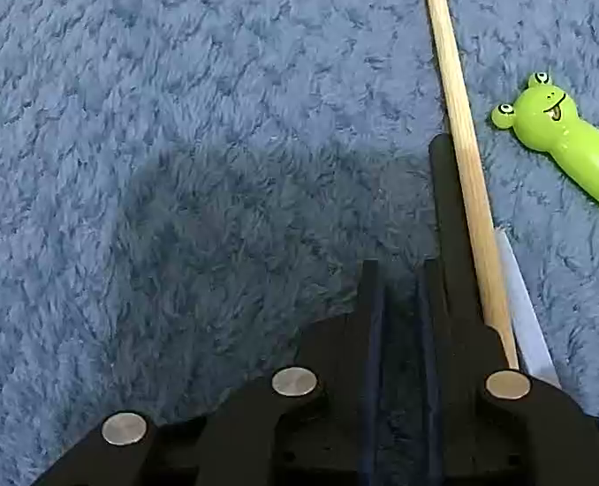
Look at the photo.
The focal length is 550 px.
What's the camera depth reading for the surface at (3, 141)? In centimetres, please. Approximately 15.3 centimeters
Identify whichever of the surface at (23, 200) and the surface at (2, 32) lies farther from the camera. The surface at (2, 32)
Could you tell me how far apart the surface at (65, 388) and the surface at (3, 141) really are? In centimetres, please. Approximately 8.0 centimeters
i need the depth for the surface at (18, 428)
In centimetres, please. Approximately 11.9 centimeters
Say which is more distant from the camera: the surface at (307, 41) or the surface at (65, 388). The surface at (307, 41)
